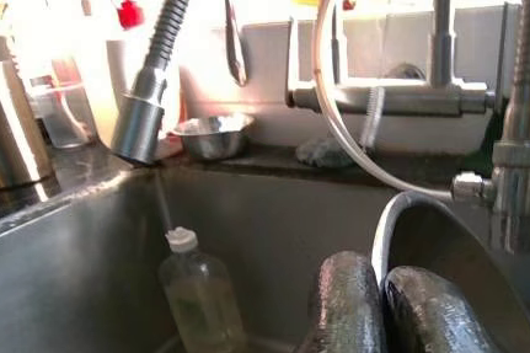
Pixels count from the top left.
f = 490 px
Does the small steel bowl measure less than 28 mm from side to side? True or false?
false
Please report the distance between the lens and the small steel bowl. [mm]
501
